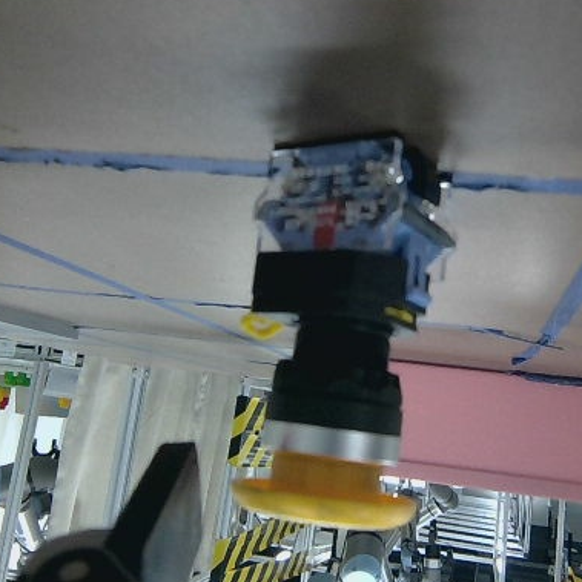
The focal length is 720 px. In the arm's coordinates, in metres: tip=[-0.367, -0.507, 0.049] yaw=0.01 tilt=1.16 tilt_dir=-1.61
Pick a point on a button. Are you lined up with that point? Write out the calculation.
Button: at (335, 349)
Going straight down, the gripper lands at: (413, 443)
Error right in the picture ≈ -0.019 m
Error up in the picture ≈ 0.009 m
Picture right, in the arm's axes = (cos(yaw), sin(yaw)) = (cos(0.01), sin(0.01)) = (1.000, 0.010)
Picture up, in the arm's axes = (-sin(yaw), cos(yaw)) = (-0.010, 1.000)
Move = error right × picture right + error up × picture up = -0.019 × (1.000, 0.010) + 0.009 × (-0.010, 1.000) = (-0.019, 0.009) m
Target = tip + move = (-0.367, -0.507) + (-0.019, 0.009) = (-0.386, -0.498) m
Length of the move = √((-0.019)² + 0.009²) = 0.021 m
Lined up (within 0.02 m)? 0.021 ≥ 0.02, so no
